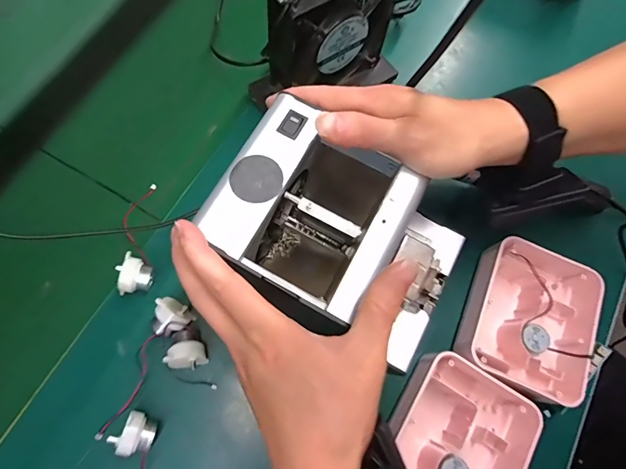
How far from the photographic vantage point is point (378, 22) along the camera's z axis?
389 mm

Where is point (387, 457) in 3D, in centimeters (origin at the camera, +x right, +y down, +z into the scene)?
(4.7, 14.0, 24.6)

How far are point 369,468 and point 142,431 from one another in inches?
7.47

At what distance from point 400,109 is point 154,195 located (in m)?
0.282

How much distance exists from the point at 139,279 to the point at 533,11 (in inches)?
23.53

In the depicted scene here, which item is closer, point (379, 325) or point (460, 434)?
point (379, 325)

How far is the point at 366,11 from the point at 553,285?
0.322 m

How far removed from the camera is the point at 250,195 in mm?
249

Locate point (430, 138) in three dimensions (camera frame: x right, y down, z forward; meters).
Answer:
(0.073, -0.061, 0.248)

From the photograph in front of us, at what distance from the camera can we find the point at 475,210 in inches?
16.57

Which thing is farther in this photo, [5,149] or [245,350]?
[5,149]

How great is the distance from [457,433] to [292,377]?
0.195 meters

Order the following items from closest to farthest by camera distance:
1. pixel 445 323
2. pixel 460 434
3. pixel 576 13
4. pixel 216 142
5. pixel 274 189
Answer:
pixel 274 189, pixel 460 434, pixel 445 323, pixel 216 142, pixel 576 13

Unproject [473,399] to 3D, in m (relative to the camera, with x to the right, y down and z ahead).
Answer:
(0.145, 0.149, 0.360)

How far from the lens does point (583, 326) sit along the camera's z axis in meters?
0.360

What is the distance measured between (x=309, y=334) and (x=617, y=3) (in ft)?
2.141

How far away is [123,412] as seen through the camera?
32.5 centimetres

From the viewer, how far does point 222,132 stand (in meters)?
0.434

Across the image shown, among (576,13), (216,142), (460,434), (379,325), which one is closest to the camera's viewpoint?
(379,325)

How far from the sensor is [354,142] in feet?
0.829

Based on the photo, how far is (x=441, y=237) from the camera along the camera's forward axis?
324 mm

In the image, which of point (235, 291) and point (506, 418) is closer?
point (235, 291)

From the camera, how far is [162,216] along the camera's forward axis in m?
0.411
